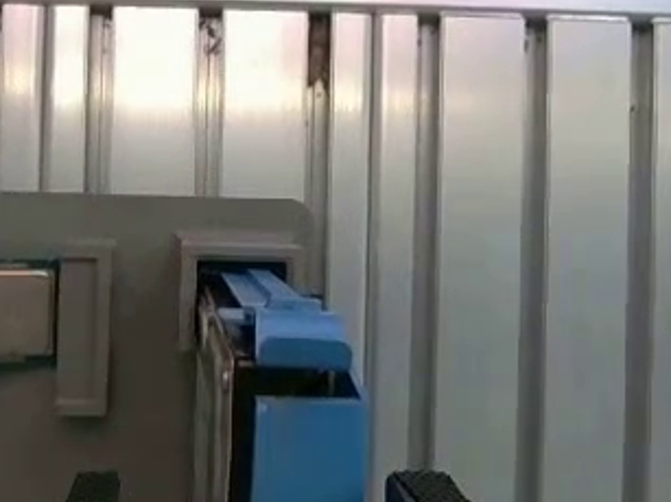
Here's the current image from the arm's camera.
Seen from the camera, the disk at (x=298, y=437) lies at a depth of 0.160 metres.
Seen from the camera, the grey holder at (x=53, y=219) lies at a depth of 0.293 metres.
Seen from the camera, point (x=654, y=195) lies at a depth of 0.342 metres.
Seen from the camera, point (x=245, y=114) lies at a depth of 0.313 metres.
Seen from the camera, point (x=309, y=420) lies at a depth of 0.160 metres.
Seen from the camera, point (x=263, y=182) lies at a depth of 0.316 metres.
